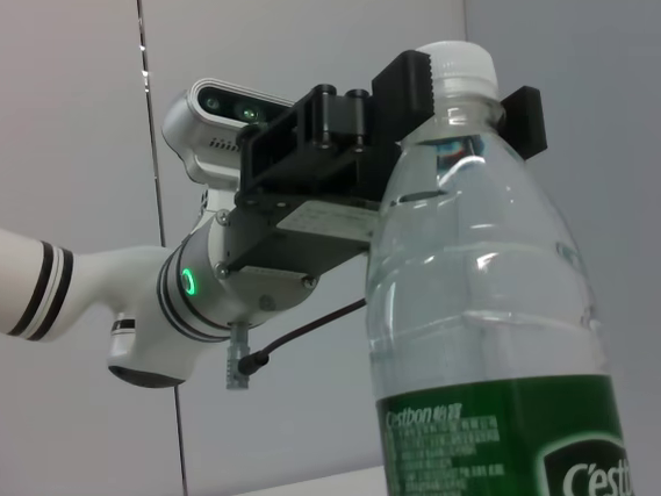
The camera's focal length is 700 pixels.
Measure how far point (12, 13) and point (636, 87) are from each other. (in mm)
579 mm.

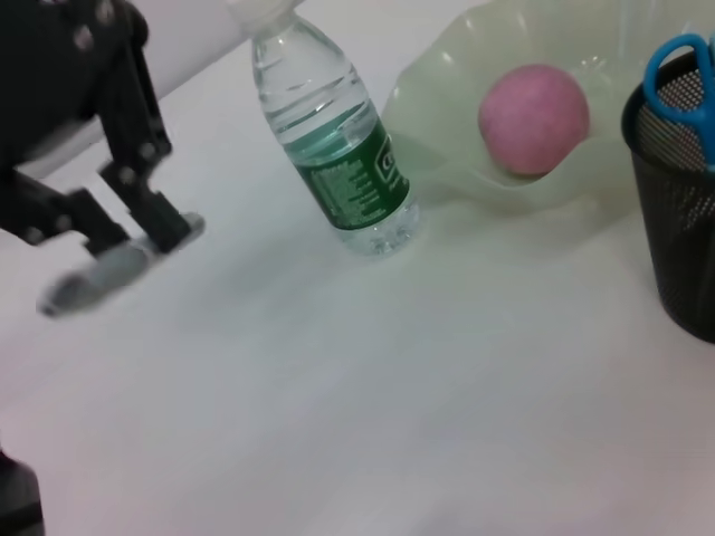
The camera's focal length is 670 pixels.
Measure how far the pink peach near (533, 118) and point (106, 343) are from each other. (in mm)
338 mm.

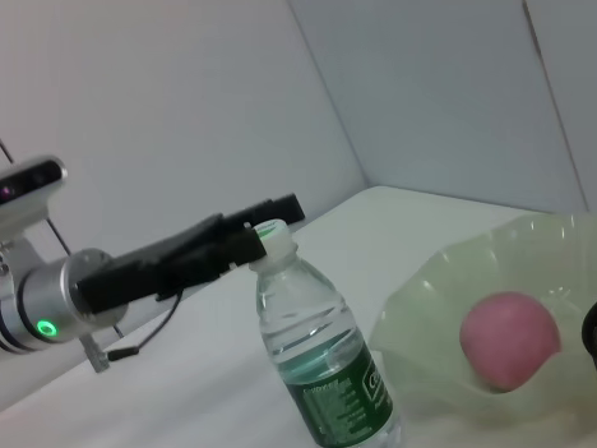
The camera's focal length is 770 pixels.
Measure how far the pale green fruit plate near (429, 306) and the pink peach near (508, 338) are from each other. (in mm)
106 mm.

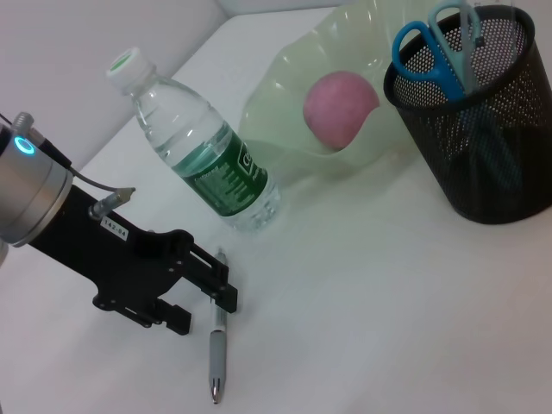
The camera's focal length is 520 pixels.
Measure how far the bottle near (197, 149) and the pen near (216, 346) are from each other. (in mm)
150 mm.

